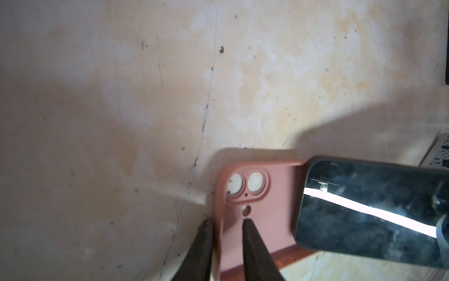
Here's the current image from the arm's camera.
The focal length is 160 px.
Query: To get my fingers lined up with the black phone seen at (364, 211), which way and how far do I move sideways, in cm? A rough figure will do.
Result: right 10
